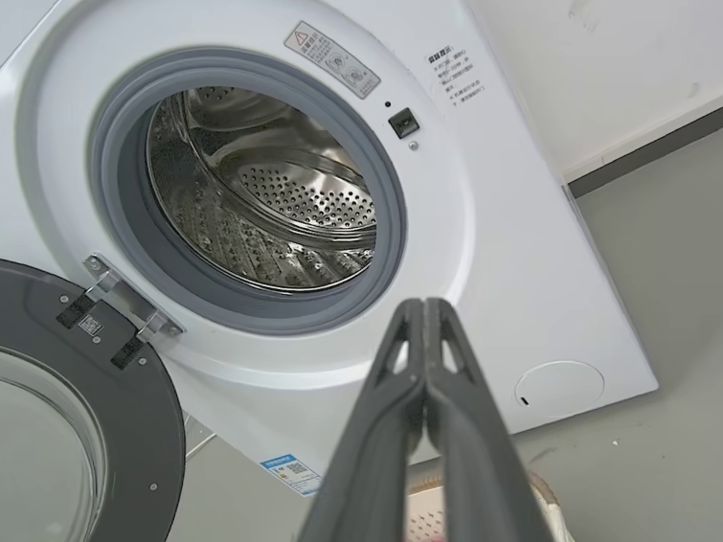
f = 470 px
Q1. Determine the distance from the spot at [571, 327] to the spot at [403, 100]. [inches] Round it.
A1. 12 inches

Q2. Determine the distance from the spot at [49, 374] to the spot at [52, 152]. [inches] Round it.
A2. 9 inches

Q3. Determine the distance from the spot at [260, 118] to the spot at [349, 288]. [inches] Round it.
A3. 17 inches

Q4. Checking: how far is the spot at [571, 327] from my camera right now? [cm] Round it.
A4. 53 centimetres

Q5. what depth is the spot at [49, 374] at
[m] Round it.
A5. 0.54 metres

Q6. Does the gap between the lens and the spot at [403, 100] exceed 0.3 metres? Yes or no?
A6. Yes

